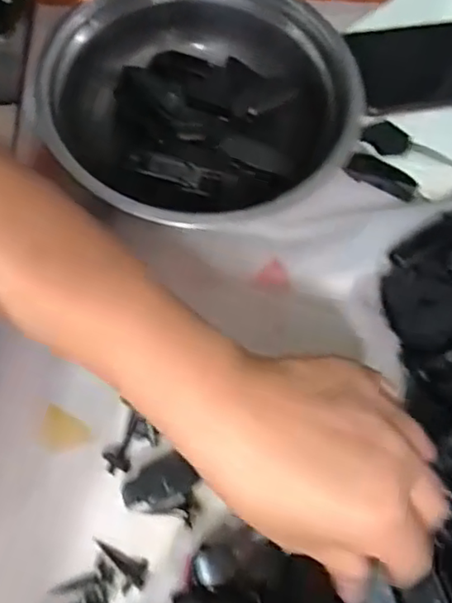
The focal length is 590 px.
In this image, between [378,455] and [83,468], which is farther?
[83,468]

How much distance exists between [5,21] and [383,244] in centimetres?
96.4

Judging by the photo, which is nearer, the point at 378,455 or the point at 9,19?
the point at 378,455

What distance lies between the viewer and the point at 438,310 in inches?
14.46

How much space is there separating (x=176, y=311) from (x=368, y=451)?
3.65 inches

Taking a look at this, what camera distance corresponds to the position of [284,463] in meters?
0.24

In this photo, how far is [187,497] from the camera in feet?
1.10

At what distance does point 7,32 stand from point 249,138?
89.0 cm

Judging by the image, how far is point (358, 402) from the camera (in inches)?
10.07

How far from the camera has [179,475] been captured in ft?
1.11

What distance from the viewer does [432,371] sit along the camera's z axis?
1.158 ft

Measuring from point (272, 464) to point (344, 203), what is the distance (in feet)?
0.71

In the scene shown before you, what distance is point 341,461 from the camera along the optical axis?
242mm

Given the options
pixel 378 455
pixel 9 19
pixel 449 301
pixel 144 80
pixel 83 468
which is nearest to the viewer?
pixel 378 455

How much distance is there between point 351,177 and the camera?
0.41 metres

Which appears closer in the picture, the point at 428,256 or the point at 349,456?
the point at 349,456

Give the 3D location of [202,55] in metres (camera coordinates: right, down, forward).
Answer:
(-0.017, -0.183, 0.420)

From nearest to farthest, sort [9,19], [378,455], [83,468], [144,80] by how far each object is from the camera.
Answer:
[378,455] → [83,468] → [144,80] → [9,19]

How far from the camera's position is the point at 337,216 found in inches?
15.80

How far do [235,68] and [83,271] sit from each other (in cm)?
23.5

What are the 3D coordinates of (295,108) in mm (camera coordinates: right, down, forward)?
(46, -131, 391)

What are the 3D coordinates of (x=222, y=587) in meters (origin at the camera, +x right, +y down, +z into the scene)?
(-0.004, 0.136, 0.309)
